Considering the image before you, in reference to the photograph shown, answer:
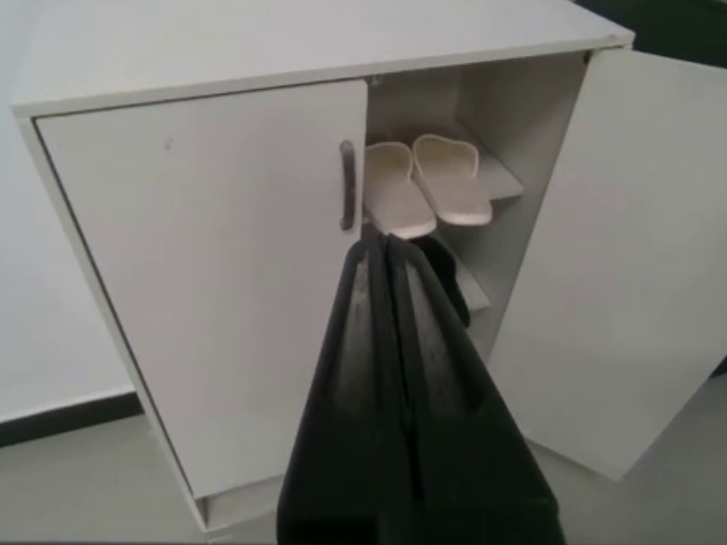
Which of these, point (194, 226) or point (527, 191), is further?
point (527, 191)

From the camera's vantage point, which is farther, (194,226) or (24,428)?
(24,428)

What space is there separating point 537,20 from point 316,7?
0.213 m

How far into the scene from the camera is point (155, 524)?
94.3cm

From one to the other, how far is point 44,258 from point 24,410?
1.277 ft

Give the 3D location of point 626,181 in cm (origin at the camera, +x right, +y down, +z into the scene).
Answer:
(28.3, -9.9, 58.4)

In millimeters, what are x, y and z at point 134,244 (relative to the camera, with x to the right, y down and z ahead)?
(-202, -25, 458)

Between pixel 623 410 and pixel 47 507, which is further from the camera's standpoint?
pixel 47 507

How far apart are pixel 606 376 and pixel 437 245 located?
321 millimetres

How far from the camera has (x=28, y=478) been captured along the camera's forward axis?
97.9cm

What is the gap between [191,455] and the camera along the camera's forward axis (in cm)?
71.7

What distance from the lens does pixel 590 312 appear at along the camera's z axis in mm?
712

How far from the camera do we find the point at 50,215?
73.9 cm

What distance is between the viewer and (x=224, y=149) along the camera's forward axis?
0.432 metres

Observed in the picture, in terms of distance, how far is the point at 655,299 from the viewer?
2.153ft

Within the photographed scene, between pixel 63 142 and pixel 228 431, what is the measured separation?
455mm

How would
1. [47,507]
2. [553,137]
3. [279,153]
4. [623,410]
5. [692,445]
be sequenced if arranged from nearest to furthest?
[279,153] < [553,137] < [623,410] < [47,507] < [692,445]

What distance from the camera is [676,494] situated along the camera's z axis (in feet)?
3.495

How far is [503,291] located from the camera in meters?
0.805

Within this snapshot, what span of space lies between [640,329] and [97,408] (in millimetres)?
971

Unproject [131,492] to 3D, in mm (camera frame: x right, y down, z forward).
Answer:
(-439, 415, 977)

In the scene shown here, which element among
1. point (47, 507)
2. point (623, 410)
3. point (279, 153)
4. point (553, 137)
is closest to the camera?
point (279, 153)

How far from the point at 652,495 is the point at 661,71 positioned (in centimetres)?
88.5
